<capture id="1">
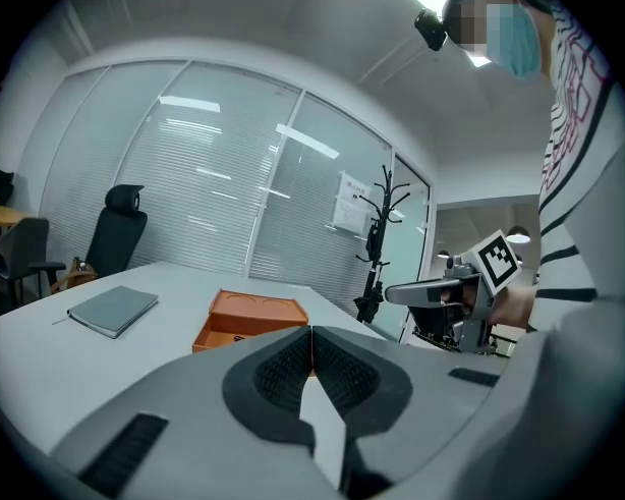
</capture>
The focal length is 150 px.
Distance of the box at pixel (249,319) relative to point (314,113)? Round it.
roughly 155 centimetres
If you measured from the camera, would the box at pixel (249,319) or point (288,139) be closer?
the box at pixel (249,319)
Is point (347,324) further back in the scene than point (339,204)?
nope
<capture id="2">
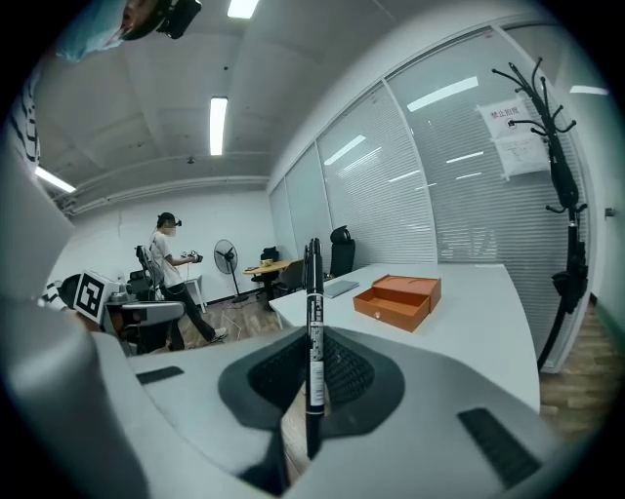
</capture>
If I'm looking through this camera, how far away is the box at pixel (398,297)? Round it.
roughly 50 centimetres
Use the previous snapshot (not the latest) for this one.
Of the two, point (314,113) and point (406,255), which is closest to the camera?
point (314,113)
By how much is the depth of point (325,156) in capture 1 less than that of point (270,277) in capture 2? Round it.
154 centimetres
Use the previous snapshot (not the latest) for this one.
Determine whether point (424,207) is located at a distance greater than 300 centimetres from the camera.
nope
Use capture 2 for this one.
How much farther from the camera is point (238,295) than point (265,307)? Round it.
roughly 55 centimetres
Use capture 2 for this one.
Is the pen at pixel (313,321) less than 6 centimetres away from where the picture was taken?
nope
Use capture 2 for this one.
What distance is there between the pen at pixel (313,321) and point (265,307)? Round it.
roughly 286 centimetres
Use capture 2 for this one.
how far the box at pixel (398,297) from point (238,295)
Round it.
roughly 351 centimetres
